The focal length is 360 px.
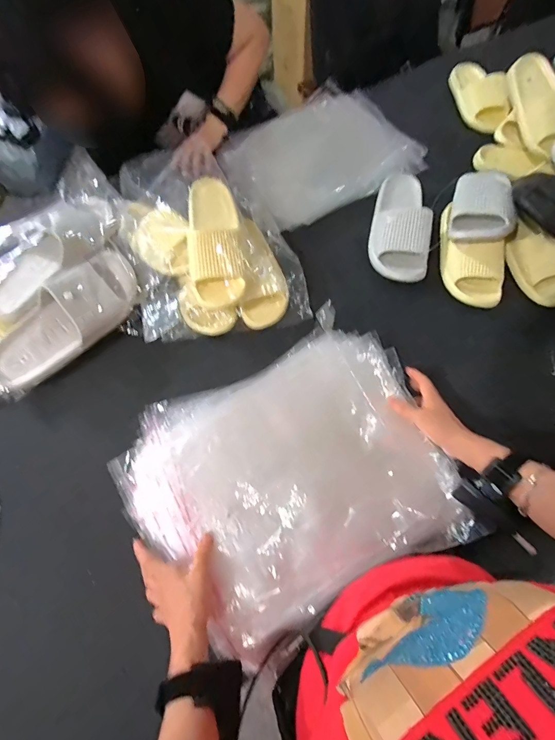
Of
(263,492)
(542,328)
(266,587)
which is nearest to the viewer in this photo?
(266,587)

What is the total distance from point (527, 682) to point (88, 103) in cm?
123.6

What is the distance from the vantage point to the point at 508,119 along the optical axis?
87.3cm

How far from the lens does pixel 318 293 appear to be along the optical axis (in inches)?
30.77

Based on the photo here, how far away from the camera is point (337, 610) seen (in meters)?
0.431

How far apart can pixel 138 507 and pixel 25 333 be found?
35.0 cm

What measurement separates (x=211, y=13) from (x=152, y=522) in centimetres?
100.8

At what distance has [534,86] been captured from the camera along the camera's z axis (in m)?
0.803

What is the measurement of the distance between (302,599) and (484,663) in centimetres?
30.4

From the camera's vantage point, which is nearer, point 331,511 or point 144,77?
point 331,511

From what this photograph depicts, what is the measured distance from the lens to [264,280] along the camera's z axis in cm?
62.5

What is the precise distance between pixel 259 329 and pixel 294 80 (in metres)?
2.224

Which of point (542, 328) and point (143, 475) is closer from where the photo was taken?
point (143, 475)

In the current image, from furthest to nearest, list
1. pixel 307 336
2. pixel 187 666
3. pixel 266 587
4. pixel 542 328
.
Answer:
pixel 542 328 > pixel 307 336 > pixel 266 587 > pixel 187 666

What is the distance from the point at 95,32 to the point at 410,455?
108.2 centimetres

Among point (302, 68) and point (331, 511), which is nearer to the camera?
point (331, 511)

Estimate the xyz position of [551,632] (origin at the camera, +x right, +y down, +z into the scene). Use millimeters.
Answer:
(145, 138, 188)

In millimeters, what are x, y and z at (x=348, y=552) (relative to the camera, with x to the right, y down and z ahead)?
(94, 241, 472)

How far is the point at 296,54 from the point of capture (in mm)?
2052

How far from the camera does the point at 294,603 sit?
44.7cm

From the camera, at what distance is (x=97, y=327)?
2.030ft

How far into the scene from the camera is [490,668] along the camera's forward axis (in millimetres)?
186

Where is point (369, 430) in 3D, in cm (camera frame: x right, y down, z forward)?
(13.9, 9.2, 53.7)
